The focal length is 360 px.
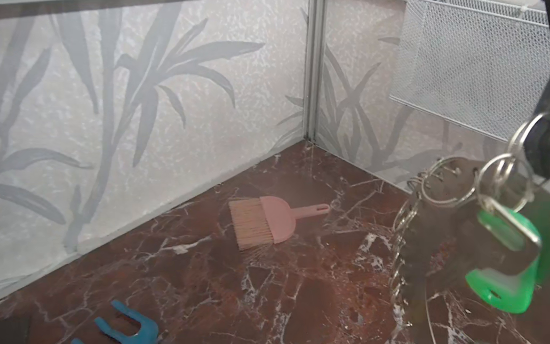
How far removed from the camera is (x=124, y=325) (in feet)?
1.757

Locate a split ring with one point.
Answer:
(523, 136)

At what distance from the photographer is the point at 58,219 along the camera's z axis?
64.0 cm

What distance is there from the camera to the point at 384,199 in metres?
0.761

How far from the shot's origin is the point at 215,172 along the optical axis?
83.5 centimetres

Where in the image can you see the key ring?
(515, 176)

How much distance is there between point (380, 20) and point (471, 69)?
23.8 cm

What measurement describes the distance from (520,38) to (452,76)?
4.91 inches

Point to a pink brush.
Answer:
[269, 223]

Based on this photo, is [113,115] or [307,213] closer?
[113,115]

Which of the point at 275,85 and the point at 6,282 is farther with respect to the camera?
the point at 275,85

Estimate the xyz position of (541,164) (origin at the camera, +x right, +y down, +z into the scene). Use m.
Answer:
(0.081, -0.002, 0.099)

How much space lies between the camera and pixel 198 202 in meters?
0.752

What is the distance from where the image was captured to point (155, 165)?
72.8cm

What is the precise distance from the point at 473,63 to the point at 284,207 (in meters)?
0.439

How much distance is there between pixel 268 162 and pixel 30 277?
0.480 metres

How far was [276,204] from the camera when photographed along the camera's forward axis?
73.5cm

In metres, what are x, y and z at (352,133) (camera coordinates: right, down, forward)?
(0.211, -0.095, 0.932)

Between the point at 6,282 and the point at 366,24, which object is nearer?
the point at 6,282

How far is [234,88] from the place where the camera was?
795mm
